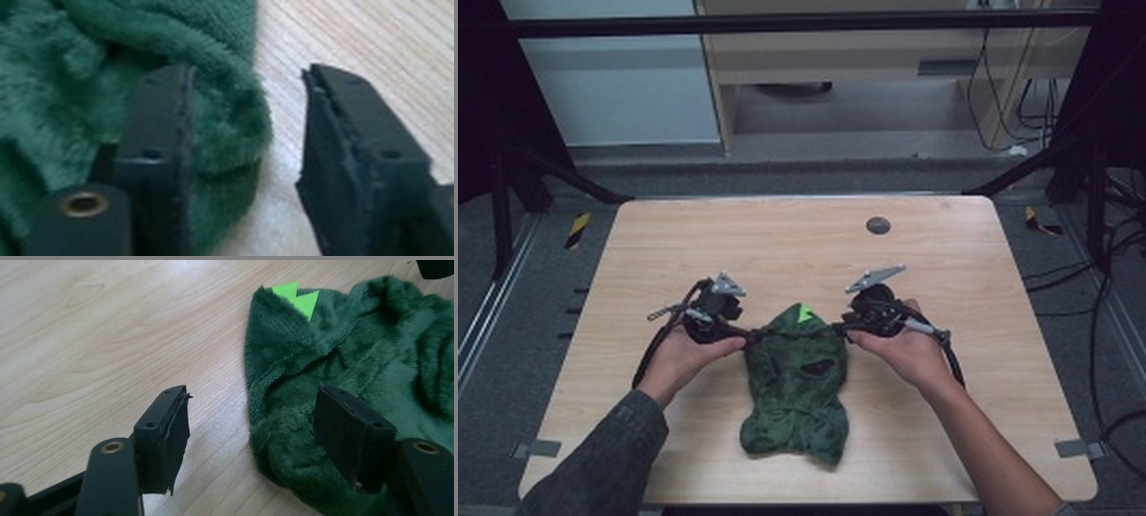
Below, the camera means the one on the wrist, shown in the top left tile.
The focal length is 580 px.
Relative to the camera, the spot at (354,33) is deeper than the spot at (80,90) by 26 millimetres.
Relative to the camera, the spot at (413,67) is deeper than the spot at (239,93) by 33 millimetres.
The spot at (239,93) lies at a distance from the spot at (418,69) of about 58 millimetres.
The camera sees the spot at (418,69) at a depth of 153 millimetres.
